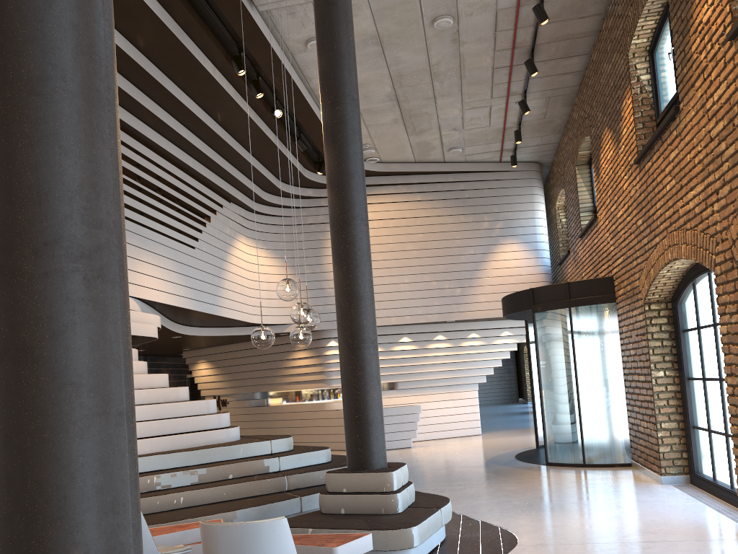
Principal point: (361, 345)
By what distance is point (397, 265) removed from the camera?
45.9ft

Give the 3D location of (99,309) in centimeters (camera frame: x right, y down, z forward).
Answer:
(-65, -9, 158)

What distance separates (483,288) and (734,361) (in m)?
8.70

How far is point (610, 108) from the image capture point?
863cm

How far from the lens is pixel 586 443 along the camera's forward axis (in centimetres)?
941

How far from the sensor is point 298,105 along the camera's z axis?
10087 mm

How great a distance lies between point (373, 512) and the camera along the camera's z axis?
553 cm

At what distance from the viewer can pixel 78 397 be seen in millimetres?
1519

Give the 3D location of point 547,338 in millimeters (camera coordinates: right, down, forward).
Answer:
(2867, -110, 9808)

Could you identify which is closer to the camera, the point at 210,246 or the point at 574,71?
the point at 574,71

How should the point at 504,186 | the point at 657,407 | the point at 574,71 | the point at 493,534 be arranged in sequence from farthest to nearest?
the point at 504,186, the point at 574,71, the point at 657,407, the point at 493,534

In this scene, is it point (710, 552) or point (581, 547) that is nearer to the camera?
point (710, 552)

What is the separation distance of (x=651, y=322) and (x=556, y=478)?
2440mm

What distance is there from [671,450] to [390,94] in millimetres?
6830

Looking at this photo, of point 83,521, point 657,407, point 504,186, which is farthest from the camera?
point 504,186

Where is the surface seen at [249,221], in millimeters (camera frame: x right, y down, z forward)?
(-2335, -2585, 13261)

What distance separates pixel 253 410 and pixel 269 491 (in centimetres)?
933

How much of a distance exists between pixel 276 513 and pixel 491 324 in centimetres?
960

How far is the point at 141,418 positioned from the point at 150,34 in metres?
4.49

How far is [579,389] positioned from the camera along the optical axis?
947 centimetres

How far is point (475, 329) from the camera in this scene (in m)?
14.9

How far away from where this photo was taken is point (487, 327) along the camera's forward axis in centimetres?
1488

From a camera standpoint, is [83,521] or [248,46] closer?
[83,521]
